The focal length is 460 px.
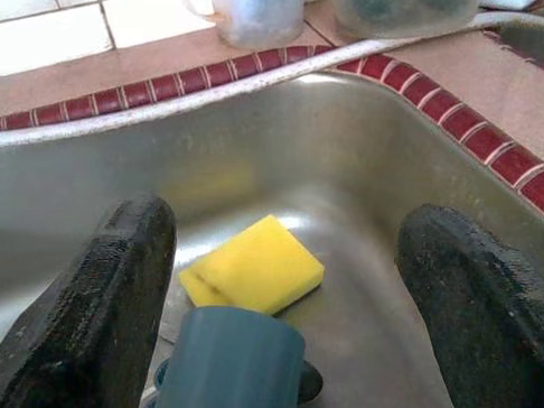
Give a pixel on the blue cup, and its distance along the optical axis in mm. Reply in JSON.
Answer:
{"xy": [224, 387], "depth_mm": 247}

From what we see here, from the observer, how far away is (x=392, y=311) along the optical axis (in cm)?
33.8

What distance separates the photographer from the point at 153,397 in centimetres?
30.9

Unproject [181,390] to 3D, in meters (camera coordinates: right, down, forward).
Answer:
(-0.051, 0.104, 0.251)

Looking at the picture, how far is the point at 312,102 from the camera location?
0.321 metres

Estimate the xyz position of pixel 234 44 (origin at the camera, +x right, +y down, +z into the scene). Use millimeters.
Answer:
(-28, -119, 327)

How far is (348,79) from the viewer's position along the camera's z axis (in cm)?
30.8

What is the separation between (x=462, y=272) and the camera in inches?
3.14

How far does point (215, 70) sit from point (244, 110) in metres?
0.035

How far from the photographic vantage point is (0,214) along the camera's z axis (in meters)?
0.304

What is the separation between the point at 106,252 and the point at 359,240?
0.313 m

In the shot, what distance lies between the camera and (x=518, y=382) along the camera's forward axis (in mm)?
66

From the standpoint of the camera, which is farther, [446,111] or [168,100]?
[168,100]

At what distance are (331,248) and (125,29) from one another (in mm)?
241

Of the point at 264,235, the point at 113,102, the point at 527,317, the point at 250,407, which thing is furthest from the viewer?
the point at 264,235

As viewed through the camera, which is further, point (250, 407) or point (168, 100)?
point (168, 100)

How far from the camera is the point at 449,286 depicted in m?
0.085

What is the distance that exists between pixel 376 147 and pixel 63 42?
248 millimetres
